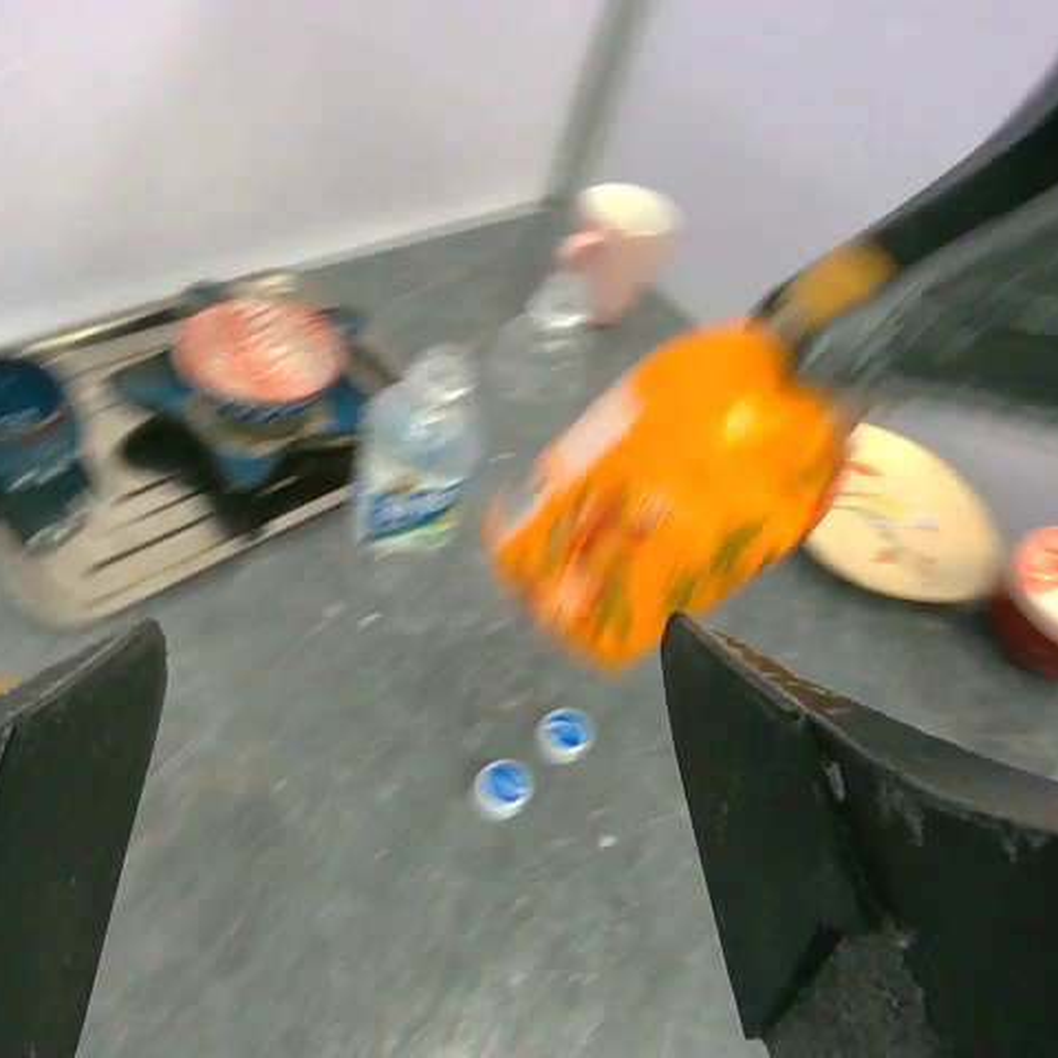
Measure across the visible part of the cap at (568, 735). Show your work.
True size ≈ 3.5 cm
Edges: (538, 735), (594, 735)
Apparent size = 594 − 538 = 56 px
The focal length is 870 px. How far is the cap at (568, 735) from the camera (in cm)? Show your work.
Depth = focal length × true size ÷ apparent size = 870 × 3.5 ÷ 56 = 54.4 cm
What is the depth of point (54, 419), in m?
0.555
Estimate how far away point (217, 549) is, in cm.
58.5
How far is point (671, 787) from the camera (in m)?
0.542
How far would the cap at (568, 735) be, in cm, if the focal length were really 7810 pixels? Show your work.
Depth = focal length × true size ÷ apparent size = 7810 × 3.5 ÷ 56 = 488.1 cm
